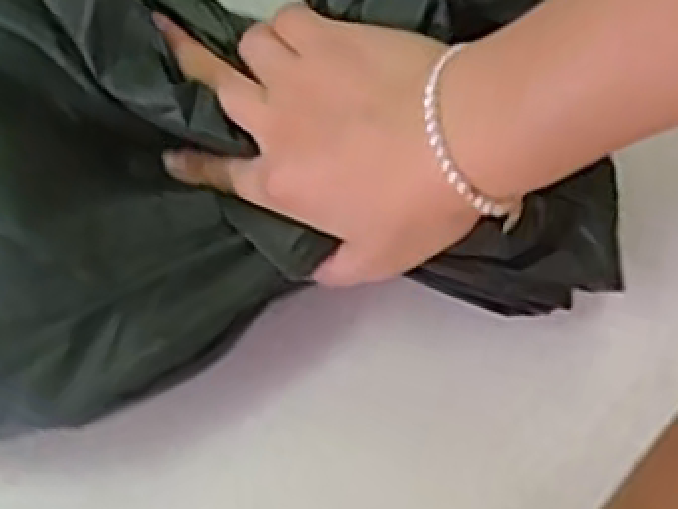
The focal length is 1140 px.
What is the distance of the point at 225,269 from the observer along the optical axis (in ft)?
1.432

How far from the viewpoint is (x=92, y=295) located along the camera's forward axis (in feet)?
1.418

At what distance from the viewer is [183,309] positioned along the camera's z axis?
43.5 cm

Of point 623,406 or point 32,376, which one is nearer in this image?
point 32,376

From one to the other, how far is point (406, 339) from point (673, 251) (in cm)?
12.6

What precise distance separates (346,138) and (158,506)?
185 mm

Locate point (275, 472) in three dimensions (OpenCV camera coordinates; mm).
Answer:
(-28, 93, 491)

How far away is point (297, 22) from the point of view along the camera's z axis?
44.2 centimetres

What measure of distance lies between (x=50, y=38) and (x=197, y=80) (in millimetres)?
59

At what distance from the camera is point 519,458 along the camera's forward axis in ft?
1.595

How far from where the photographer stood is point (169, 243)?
0.439m

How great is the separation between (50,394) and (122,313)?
4.1 cm

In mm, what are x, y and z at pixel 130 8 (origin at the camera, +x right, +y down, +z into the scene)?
(-82, -97, 443)

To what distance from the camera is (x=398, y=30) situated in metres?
0.416

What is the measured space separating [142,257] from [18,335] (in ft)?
0.181

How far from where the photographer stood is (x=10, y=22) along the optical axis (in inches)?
17.07

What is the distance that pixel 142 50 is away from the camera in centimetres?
44.2

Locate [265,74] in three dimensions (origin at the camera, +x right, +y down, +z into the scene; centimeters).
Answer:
(-2.9, -7.0, 44.0)

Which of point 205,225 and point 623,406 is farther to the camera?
point 623,406

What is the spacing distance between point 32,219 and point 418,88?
15.3 cm
